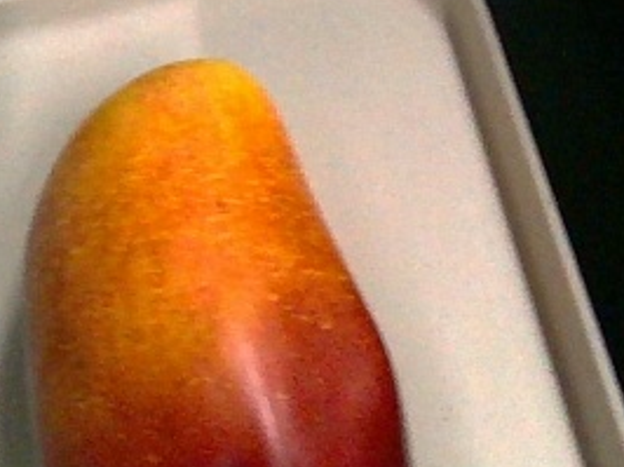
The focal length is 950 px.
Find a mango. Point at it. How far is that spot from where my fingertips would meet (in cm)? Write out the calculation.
Where the fingertips would meet: pixel (335, 310), depth ≈ 10.0 cm
Mango: pixel (216, 409), depth ≈ 13.7 cm
Forward = object depth - fingertip depth = 13.7 - 10.0 = 3.7 cm
Right of the fingertips ≈ -1.4 cm
Down from the fingertips ≈ 2.3 cm
Straight-line distance = sqrt(forward^2 + right^2 + down^2) = sqrt(3.7^2 + (-1.4)^2 + 2.3^2) = 4.6 cm
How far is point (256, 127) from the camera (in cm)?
17.6
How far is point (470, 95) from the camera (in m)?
0.219
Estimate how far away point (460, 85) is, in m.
0.221
